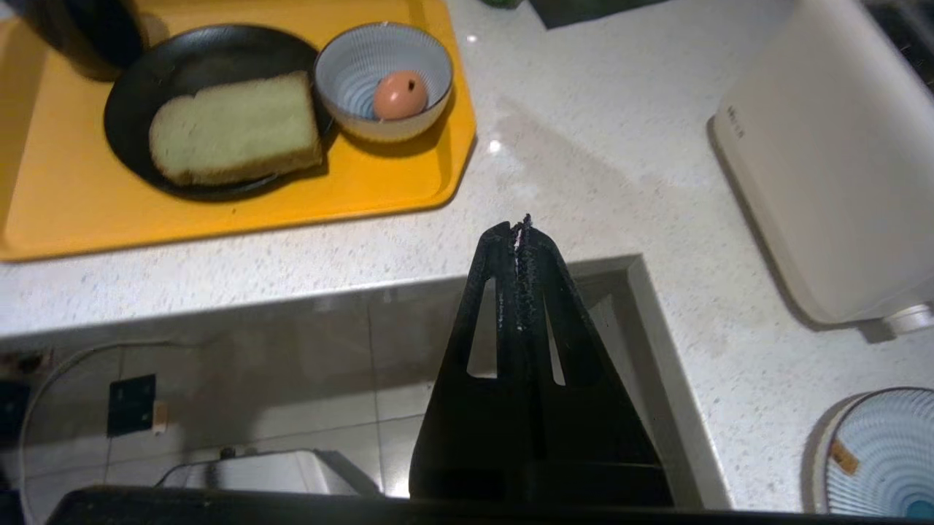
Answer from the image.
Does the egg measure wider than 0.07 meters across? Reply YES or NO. NO
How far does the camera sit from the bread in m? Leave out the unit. 0.398
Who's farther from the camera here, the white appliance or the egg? egg
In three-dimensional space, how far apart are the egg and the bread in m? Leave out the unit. 0.141
